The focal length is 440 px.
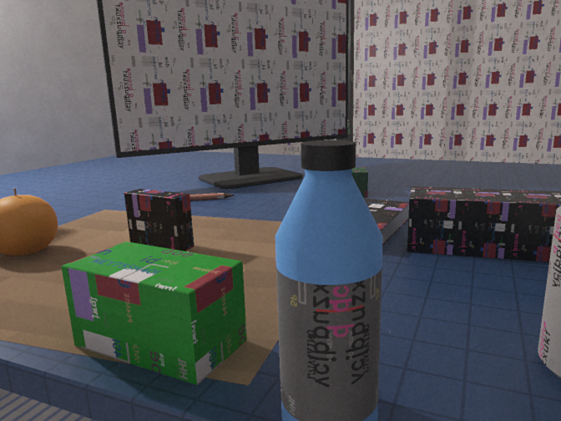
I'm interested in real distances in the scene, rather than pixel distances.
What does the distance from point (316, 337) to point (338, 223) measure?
2.47 inches

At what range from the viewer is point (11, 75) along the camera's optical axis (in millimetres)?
1259

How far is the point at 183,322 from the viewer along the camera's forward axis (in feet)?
1.003

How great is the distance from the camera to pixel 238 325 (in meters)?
0.355

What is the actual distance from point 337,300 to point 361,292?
0.53 inches

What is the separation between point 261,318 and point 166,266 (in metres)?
0.108

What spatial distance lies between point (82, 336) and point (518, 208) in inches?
18.61

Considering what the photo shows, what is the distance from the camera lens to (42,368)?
0.346m

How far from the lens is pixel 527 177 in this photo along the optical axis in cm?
100.9

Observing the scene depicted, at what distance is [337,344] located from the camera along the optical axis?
0.234 meters

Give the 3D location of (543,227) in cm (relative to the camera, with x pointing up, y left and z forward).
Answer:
(-2.0, -31.0, 49.9)

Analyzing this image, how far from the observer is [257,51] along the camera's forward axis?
3.383 ft

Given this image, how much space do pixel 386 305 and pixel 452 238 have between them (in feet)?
0.558

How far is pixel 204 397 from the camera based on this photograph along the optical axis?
30.3cm

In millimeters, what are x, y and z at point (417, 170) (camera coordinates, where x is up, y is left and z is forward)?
(104, -363, 1139)

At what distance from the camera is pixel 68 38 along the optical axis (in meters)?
1.410

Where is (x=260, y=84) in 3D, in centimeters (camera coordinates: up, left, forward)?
(29.9, 4.7, 105.2)

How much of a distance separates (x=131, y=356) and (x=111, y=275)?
65 mm
